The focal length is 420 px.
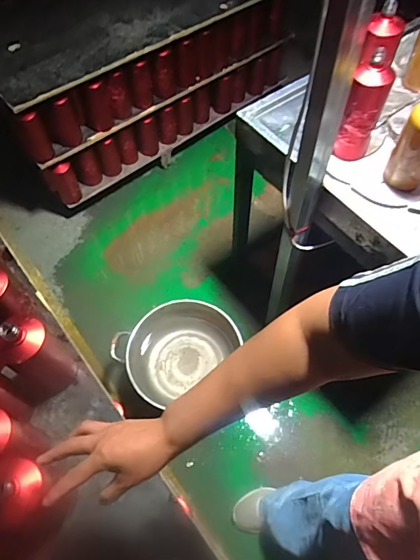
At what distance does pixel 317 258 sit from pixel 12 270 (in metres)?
0.720

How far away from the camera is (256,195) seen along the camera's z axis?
5.474 ft

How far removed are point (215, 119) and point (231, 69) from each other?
8.54 inches

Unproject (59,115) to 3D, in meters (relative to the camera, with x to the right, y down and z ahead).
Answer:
(-0.478, -0.522, 1.326)

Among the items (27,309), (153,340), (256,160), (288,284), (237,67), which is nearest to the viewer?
(27,309)

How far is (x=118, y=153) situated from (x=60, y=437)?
1.159 meters

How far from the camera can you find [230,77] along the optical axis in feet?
5.774

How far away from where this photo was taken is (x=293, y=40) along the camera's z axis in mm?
1967

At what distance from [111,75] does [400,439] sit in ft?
4.624

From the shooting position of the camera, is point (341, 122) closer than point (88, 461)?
No

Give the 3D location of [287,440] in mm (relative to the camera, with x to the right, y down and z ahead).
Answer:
(232, 480, 1244)

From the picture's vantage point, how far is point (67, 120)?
1.363 meters

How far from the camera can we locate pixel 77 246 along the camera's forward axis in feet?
5.202

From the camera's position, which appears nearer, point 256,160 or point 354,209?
point 354,209

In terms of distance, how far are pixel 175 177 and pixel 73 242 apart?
53.4 cm

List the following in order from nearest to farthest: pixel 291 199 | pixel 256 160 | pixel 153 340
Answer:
pixel 291 199 → pixel 256 160 → pixel 153 340

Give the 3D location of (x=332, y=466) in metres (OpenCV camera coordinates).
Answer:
(0.360, 0.549, 1.227)

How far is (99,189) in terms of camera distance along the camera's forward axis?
1656mm

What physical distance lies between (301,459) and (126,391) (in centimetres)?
57.0

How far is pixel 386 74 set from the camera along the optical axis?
2.510ft

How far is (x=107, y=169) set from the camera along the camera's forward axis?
5.311ft

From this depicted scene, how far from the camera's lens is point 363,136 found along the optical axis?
0.831 meters
